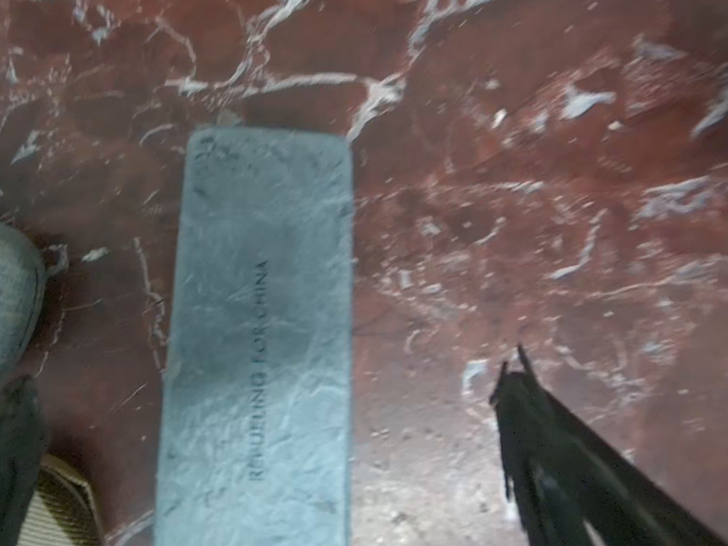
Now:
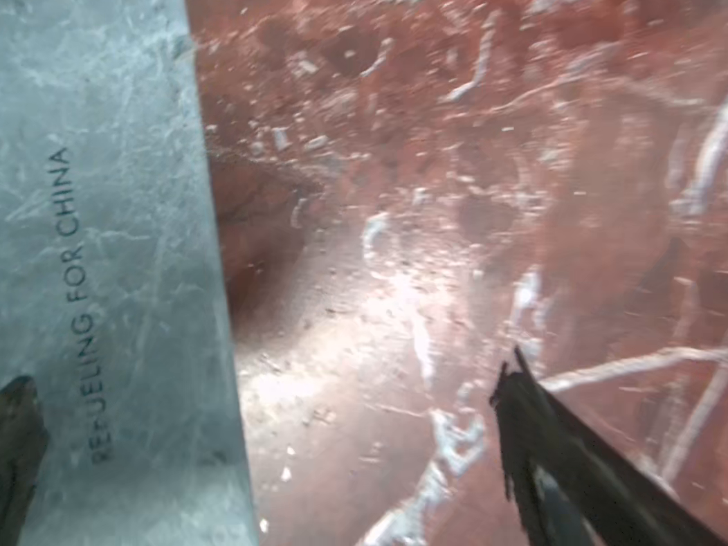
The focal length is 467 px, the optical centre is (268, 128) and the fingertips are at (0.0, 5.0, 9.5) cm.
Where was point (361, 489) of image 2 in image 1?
out of view
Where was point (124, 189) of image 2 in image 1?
[297, 296]
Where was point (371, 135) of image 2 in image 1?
[479, 292]
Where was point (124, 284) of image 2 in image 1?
[287, 359]
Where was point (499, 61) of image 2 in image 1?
[604, 253]
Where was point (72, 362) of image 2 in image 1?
[247, 403]
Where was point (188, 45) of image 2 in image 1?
[350, 209]
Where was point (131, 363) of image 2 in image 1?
[282, 415]
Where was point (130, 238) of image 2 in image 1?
[295, 329]
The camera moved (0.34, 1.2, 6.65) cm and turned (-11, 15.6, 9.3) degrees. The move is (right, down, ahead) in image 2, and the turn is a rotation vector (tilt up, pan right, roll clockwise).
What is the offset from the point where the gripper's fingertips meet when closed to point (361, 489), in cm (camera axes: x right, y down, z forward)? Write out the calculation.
In image 1: out of view, so can't triangulate
Depth ~ 15.3 cm
Right of the camera ~ 3.0 cm
Down from the camera ~ 11.1 cm
From the fingertips = (right, down, depth) - fingertips = (3.0, 11.1, 15.3) - (0.0, 5.0, 9.5) = (3.0, 6.1, 5.8) cm
Between the fingers? no
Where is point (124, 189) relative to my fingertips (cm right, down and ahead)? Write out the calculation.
In image 1: (297, 296)
Lens distortion: small
With the camera's turn undone = (297, 296) rotated by (11, -15.6, -9.3) degrees = (189, 205)
Parallax in x = 189 - 124 = 65 px
Pixels from centre = 189 - 268 = -79 px
Depth = (focal length * move right - pixels from centre * move ahead) / parallax = (467 * 0.34 - (-79) * 6.65) / 65 = (158.78 - (-525.35)) / 65 = 684.13 / 65 = 10.5 cm
Right of the camera = (x - centre x) * depth / focal length = (124 - 268) * 10.5 / 467 = -3.2 cm
Down from the camera = (y - centre y) * depth / focal length = (189 - 128) * 10.5 / 467 = 1.4 cm
From the fingertips = (right, down, depth) - fingertips = (-3.2, 1.4, 10.5) - (0.0, 5.0, 9.5) = (-3.2, -3.6, 1.0) cm
Between the fingers? no
